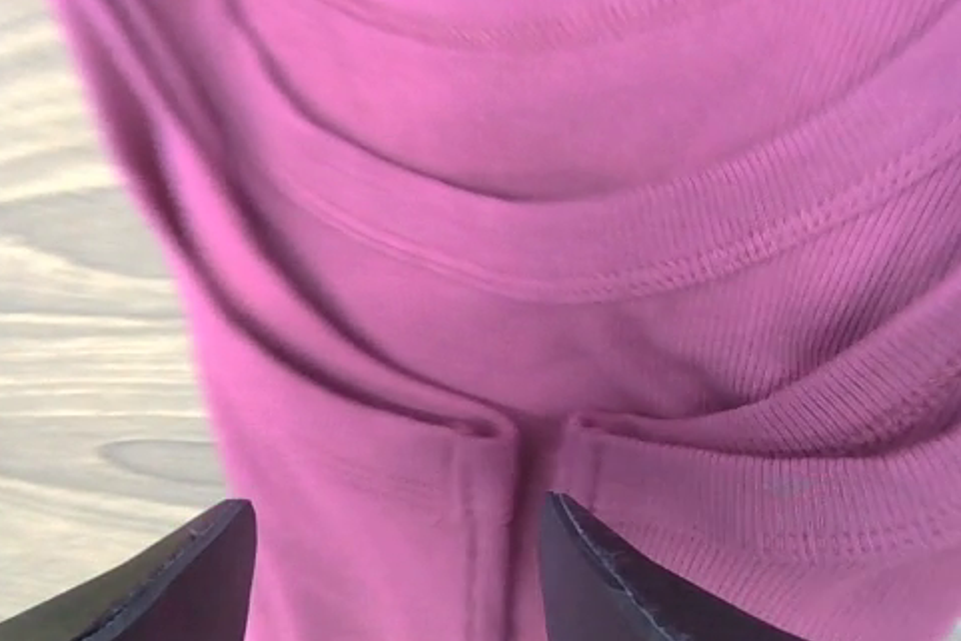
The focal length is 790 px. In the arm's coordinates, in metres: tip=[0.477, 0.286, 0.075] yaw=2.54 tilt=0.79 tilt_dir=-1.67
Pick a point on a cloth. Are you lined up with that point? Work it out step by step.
Cloth: at (650, 224)
Going straight down, the gripper lands at: (471, 467)
Offset right in the image ~ 0.037 m
Offset up in the image ~ 0.053 m
Image right, in the arm's axes = (cos(yaw), sin(yaw)) = (cos(2.54), sin(2.54)) = (-0.824, 0.566)
Image up, in the arm's axes = (-sin(yaw), cos(yaw)) = (-0.566, -0.824)
Move = offset right * image right + offset up * image up = 0.037 * (-0.824, 0.566) + 0.053 * (-0.566, -0.824) = (-0.060, -0.023) m
New position = tip + move = (0.477, 0.286) + (-0.060, -0.023) = (0.417, 0.263) m
Length of the move = sqrt((-0.060)**2 + (-0.023)**2) = 0.064 m
Lined up (within 0.02 m)? 0.064 >= 0.02, so no
